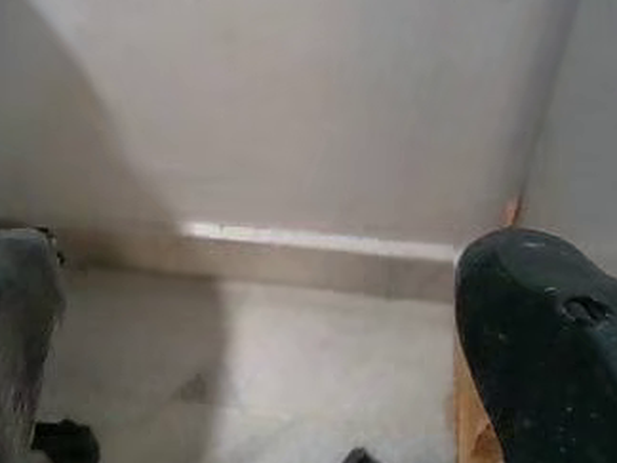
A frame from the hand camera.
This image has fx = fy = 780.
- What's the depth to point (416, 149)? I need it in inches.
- 32 in.
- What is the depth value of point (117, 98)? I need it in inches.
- 32 in.
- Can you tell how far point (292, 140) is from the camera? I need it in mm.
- 827 mm.
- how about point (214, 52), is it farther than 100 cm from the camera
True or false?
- False.
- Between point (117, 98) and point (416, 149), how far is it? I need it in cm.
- 32 cm.
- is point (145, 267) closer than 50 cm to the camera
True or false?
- False.
